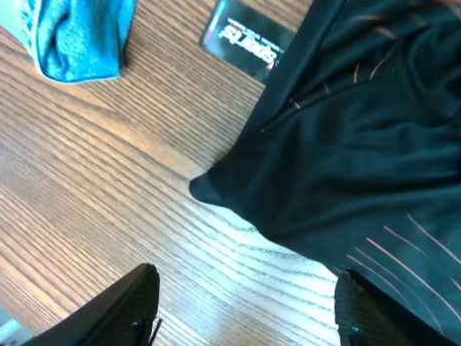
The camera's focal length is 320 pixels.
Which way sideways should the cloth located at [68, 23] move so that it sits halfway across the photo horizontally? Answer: Right.
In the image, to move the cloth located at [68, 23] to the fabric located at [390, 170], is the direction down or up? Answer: Down.
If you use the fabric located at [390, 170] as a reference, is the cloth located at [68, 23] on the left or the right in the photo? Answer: Left.
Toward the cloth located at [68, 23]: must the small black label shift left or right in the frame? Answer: Left.
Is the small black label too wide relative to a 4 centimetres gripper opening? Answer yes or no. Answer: No.
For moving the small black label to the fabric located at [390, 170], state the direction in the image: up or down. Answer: Down.
